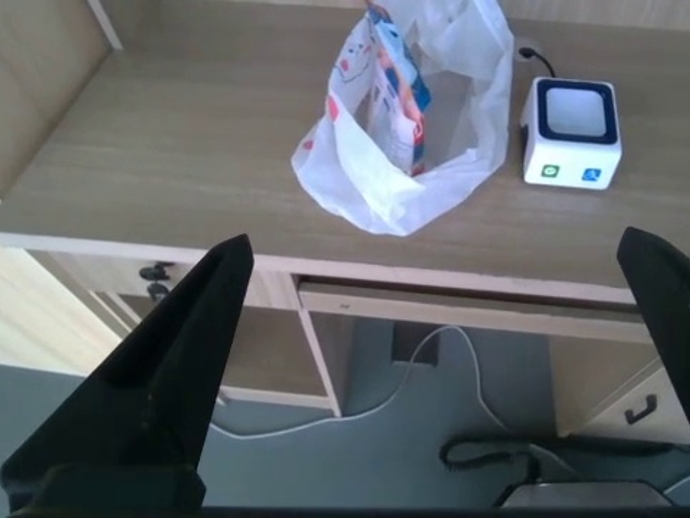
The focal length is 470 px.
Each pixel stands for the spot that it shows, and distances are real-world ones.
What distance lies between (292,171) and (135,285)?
0.240 m

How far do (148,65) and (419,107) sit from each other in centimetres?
43.4

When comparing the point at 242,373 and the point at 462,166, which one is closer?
the point at 462,166

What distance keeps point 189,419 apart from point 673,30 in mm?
863

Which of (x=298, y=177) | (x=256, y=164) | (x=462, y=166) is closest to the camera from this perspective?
(x=462, y=166)

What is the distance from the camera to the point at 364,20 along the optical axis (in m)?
0.488

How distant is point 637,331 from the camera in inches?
21.41

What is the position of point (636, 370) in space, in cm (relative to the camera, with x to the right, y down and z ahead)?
(42.7, 16.4, 66.3)

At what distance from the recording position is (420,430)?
40.93 inches

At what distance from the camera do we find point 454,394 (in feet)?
3.530

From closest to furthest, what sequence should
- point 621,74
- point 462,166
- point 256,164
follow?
point 462,166 → point 256,164 → point 621,74

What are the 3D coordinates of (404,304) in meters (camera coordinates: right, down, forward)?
(0.070, 0.055, 0.563)

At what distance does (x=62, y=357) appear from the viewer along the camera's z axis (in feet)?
3.336

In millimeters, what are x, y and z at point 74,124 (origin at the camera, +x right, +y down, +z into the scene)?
(-327, -162, 611)

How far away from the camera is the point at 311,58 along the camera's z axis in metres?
0.670

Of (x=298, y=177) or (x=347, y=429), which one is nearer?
(x=298, y=177)

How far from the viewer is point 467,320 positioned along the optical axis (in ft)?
1.904

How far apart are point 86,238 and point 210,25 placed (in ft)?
1.294

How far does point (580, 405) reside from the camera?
34.51 inches

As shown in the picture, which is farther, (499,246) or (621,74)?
(621,74)

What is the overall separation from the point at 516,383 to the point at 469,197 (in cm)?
72.1

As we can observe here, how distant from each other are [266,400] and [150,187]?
67.3 centimetres

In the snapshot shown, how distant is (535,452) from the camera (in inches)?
39.05
